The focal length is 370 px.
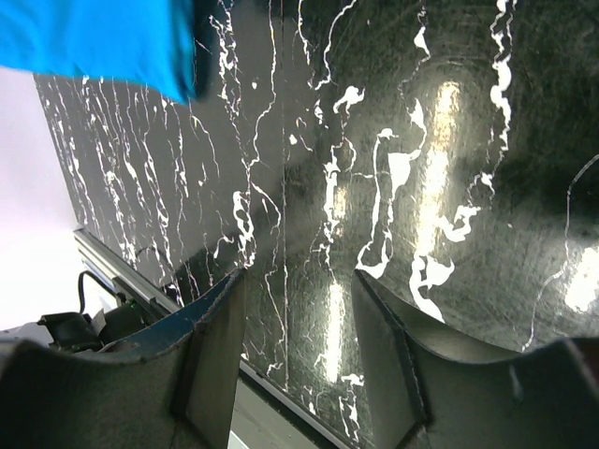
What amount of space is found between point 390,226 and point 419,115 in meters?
0.065

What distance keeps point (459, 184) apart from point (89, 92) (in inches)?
18.57

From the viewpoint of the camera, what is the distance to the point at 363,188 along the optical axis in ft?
0.722

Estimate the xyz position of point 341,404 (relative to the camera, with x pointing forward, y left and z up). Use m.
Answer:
(0.312, -0.032, -0.151)

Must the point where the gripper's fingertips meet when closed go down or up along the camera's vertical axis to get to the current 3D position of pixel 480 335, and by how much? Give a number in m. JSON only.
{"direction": "down", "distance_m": 0.039}

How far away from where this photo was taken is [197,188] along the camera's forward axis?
1.167 feet

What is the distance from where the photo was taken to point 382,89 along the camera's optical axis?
0.190 meters

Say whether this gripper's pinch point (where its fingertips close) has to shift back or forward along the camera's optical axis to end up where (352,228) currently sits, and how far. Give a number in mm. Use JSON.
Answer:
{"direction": "forward", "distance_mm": 88}

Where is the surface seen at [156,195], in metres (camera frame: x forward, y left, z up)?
(0.424, 0.170, 0.039)

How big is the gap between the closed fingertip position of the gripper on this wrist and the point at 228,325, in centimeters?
4.5

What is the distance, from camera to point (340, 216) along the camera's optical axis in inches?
9.47

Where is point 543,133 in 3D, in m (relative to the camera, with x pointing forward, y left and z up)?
(0.149, -0.098, 0.039)

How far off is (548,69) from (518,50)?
1.4 cm

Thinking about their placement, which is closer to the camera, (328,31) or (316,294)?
(328,31)

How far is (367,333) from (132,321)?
0.539 metres

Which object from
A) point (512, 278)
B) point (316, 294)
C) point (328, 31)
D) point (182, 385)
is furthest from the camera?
point (316, 294)

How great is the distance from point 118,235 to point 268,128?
1.366ft

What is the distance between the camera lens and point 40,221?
0.715 meters

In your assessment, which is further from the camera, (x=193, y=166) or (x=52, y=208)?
(x=52, y=208)

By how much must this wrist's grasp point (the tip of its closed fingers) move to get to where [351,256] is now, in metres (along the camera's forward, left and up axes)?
(0.096, -0.034, 0.000)

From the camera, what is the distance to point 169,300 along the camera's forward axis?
51.2cm

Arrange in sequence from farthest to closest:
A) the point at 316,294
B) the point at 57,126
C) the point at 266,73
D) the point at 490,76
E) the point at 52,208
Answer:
the point at 52,208
the point at 57,126
the point at 316,294
the point at 266,73
the point at 490,76

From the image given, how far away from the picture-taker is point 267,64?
0.239 meters

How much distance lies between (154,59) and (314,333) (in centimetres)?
25.1

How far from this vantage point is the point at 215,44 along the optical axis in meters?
0.267

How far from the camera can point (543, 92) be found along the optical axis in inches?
5.67

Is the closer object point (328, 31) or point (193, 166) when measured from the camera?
point (328, 31)
